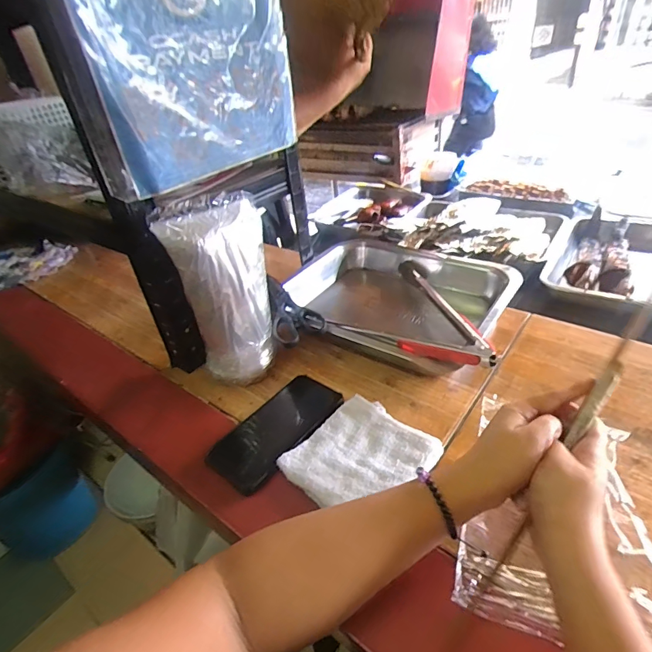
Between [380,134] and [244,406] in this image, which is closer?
[244,406]

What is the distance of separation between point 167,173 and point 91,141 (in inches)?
3.44

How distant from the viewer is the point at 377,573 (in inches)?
12.25

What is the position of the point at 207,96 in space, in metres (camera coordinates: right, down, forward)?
(-0.144, -0.280, 0.501)

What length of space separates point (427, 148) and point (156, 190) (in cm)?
162.5

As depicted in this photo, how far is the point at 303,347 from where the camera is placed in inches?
24.15

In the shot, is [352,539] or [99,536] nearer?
[352,539]

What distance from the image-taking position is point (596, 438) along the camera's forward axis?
0.328 meters

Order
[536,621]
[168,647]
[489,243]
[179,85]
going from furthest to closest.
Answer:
[489,243], [179,85], [536,621], [168,647]

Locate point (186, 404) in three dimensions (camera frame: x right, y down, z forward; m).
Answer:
(-0.177, 0.101, 0.525)

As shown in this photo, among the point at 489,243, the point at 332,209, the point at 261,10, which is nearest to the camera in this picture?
the point at 261,10

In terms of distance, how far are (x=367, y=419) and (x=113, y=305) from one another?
608 millimetres

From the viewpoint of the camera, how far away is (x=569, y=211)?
1.104m

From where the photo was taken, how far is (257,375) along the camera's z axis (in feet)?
1.841

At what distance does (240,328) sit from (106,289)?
0.521m

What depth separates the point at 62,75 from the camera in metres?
0.396

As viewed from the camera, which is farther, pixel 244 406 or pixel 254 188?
pixel 254 188

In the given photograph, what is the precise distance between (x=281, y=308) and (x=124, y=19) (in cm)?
37.1

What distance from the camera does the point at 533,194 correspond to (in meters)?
1.164

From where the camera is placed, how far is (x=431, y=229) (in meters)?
0.977

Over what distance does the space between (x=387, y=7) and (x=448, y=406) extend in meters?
0.925

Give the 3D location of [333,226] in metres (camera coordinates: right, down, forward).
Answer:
(0.023, -0.290, 1.203)

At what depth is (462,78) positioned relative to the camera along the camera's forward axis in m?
1.722
